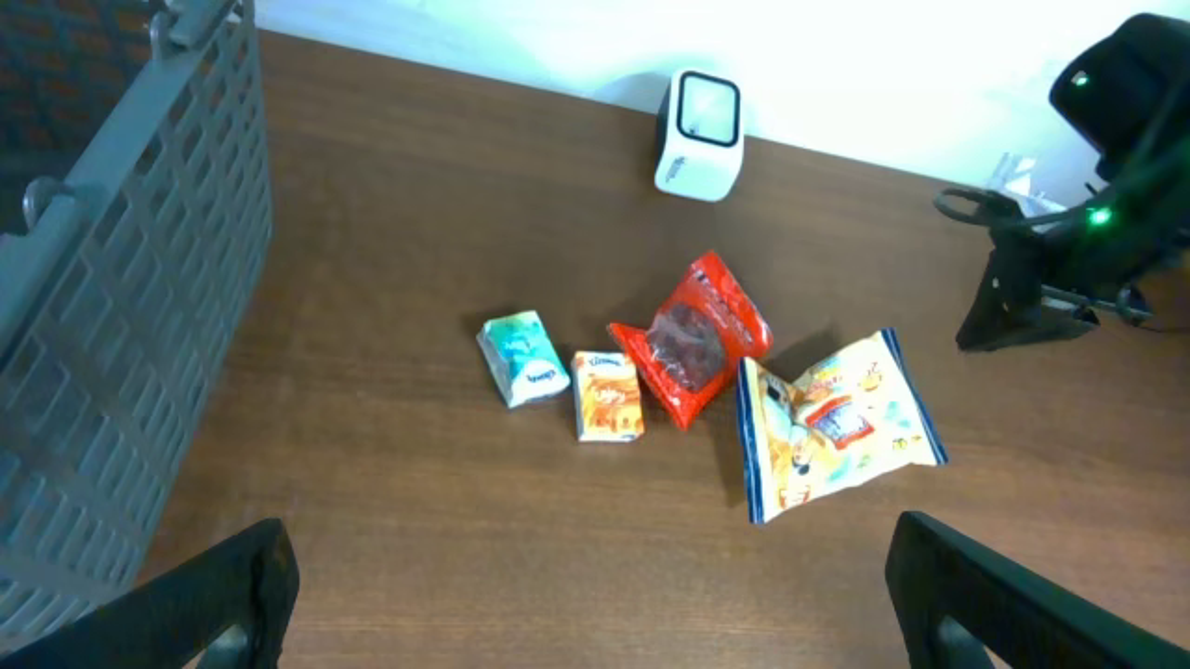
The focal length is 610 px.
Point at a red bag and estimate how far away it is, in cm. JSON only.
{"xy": [709, 331], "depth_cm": 55.9}
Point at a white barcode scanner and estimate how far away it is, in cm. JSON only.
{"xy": [700, 129], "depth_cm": 65.3}
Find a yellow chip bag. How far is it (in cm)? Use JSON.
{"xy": [837, 426], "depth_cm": 52.9}
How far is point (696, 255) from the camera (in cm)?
64.9
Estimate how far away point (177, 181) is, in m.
0.285
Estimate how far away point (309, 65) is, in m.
0.643
